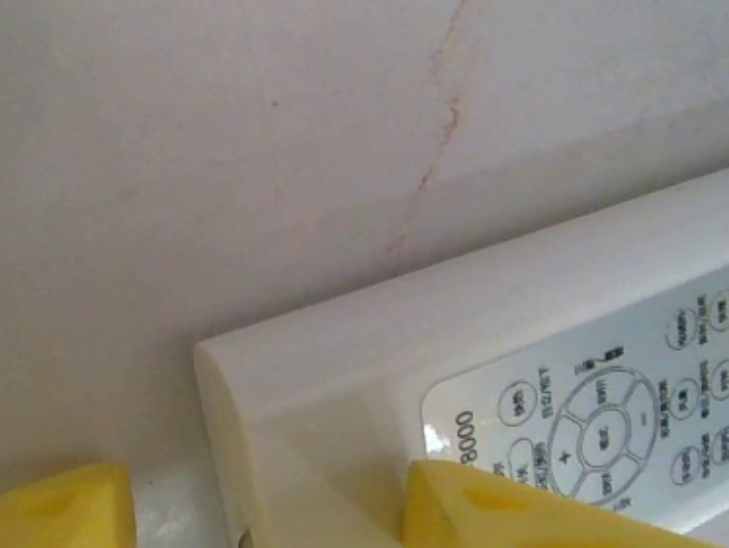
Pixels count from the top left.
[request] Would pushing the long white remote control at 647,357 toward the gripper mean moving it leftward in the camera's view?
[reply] yes
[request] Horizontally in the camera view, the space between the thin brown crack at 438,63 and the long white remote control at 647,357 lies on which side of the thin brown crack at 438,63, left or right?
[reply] right
